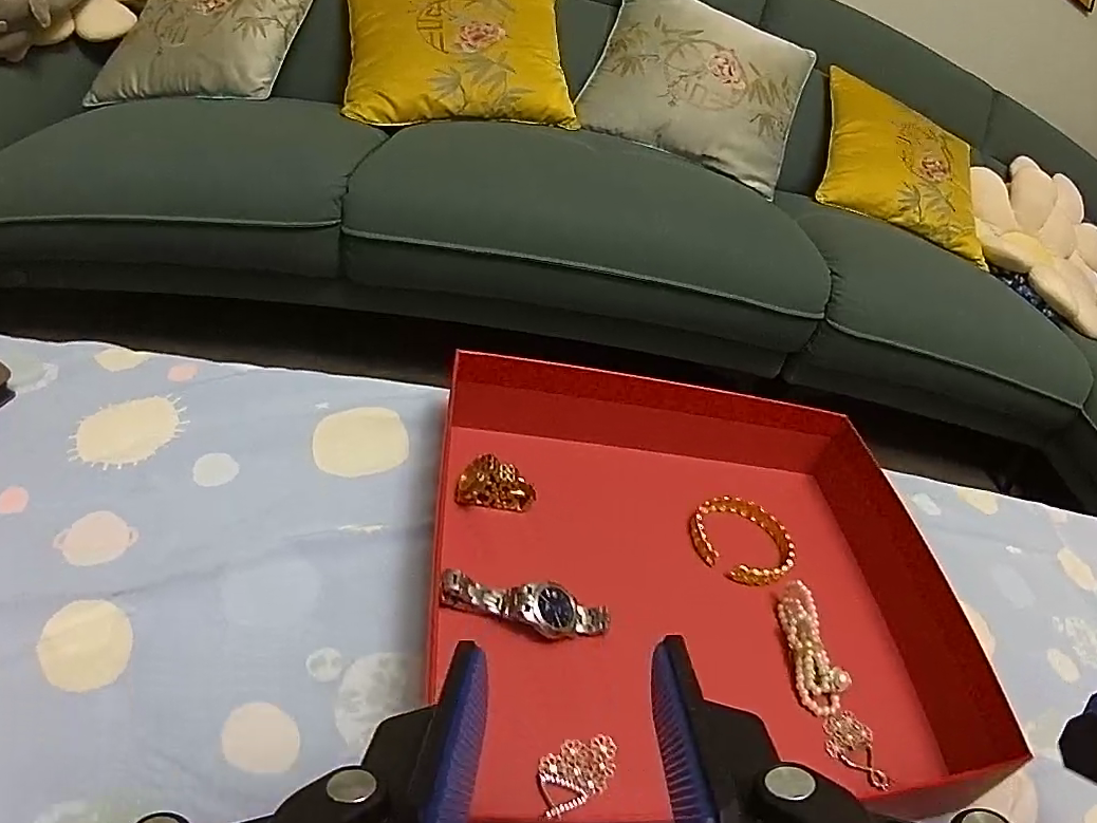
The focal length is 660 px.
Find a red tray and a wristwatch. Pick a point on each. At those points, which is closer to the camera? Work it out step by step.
Red tray: pixel (618, 454), depth ≈ 37.5 cm
Wristwatch: pixel (542, 608), depth ≈ 26.3 cm
Depths: 26.3 < 37.5
Answer: wristwatch
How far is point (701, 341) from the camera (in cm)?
94.7
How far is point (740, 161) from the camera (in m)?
1.091
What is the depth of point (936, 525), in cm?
40.5
